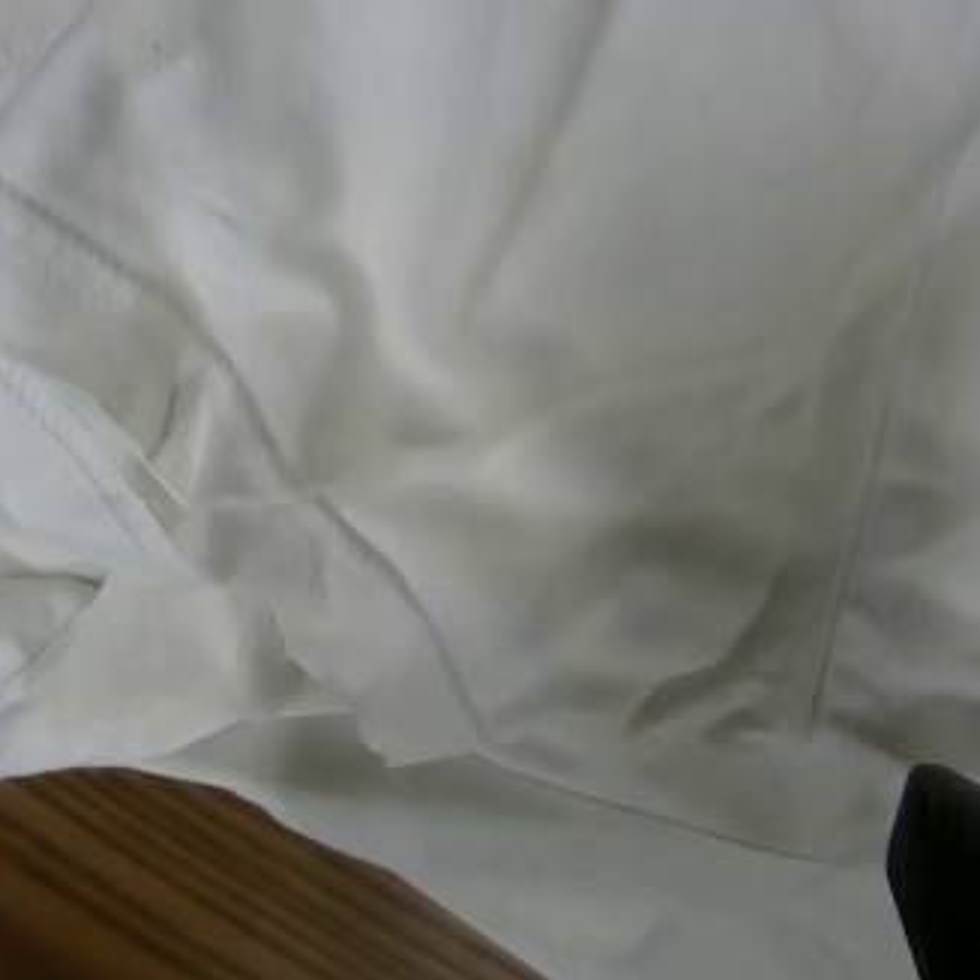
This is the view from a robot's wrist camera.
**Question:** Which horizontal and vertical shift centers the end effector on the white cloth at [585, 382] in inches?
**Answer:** right: 1.1 inches and up: 0.3 inches

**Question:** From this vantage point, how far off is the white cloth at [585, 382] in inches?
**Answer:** around 7.0 inches

